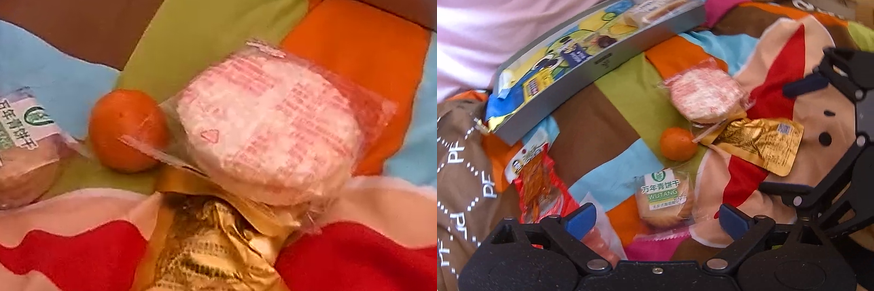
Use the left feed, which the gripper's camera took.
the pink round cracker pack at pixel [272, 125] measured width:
0.08 meters
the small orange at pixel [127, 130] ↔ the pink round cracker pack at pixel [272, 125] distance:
0.06 meters
